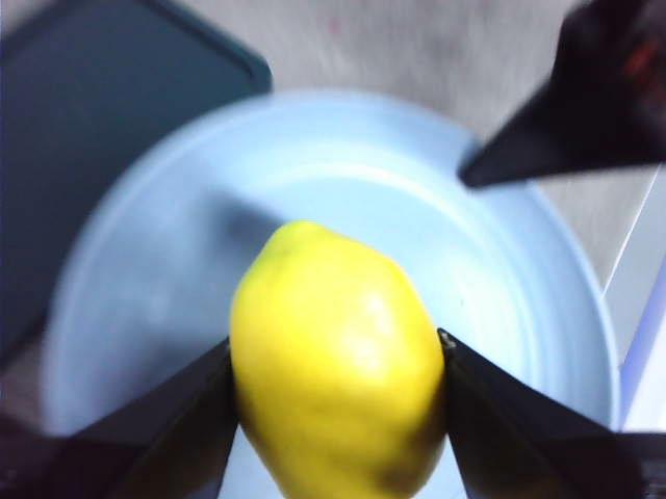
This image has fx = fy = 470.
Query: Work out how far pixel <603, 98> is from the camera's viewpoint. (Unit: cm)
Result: Approximately 19.7 cm.
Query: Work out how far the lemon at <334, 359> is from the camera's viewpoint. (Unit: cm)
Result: Approximately 9.6 cm.
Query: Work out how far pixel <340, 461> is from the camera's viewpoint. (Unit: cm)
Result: Approximately 9.9 cm.
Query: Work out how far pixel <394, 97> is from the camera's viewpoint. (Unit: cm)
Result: Approximately 33.5 cm.
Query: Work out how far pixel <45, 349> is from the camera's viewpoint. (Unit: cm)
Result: Approximately 25.1 cm.
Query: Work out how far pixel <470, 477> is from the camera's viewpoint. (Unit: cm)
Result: Approximately 10.4 cm.
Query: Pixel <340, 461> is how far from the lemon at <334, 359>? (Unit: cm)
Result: Approximately 2.2 cm.
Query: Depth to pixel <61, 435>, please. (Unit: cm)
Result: Approximately 23.7 cm.
